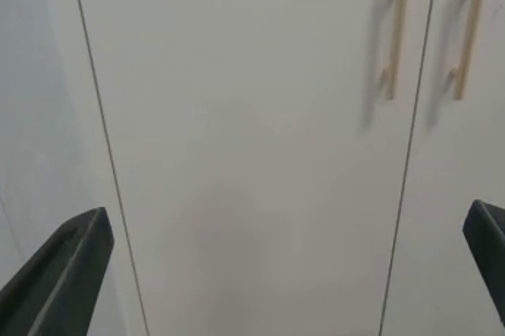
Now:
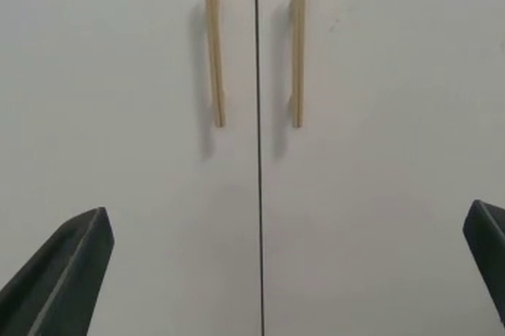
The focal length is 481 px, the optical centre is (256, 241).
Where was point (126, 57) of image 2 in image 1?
[311, 37]
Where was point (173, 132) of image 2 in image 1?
[340, 105]
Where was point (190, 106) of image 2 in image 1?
[359, 81]
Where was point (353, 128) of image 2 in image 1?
[498, 101]
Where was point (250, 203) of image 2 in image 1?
[396, 170]
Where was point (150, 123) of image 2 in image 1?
[321, 97]
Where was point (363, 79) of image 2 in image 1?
out of view
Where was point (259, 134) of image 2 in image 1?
[415, 106]
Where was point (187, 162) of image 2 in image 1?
[347, 132]
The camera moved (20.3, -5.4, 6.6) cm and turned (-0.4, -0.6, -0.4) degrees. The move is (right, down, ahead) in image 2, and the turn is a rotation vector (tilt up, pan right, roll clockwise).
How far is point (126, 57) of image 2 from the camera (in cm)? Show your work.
Same point in image 1: (311, 37)
Lens distortion: small
Without the rotation = (311, 37) rotated by (0.4, 0.6, 0.4) degrees = (318, 33)
Parallax in x = 318 - 126 = 192 px
Pixels from centre = 318 - 256 = 62 px
Depth = (focal length * move right - pixels from centre * move ahead) / parallax = (481 * 20.3 - 62 * 6.6) / 192 = (9764.3 - 409.2) / 192 = 9355.1 / 192 = 48.7 cm
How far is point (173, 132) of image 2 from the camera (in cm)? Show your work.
Same point in image 1: (340, 105)
Lens distortion: small
Without the rotation = (340, 105) rotated by (0.4, 0.6, 0.4) degrees = (346, 102)
Parallax in x = 346 - 173 = 173 px
Pixels from centre = 346 - 256 = 90 px
Depth = (focal length * move right - pixels from centre * move ahead) / parallax = (481 * 20.3 - 90 * 6.6) / 173 = (9764.3 - 594) / 173 = 9170.3 / 173 = 53.0 cm
